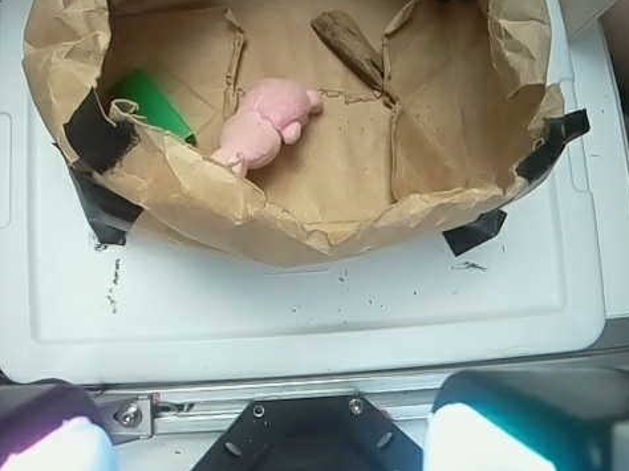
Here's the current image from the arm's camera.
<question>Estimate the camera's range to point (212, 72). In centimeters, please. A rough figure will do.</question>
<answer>Around 30 cm.</answer>
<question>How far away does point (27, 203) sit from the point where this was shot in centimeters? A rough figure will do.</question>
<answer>That's 28 cm.</answer>
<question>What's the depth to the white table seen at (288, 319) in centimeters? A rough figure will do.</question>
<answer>The white table seen at (288, 319) sits about 28 cm away.</answer>
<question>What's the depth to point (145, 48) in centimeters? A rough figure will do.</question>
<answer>Estimated at 30 cm.</answer>
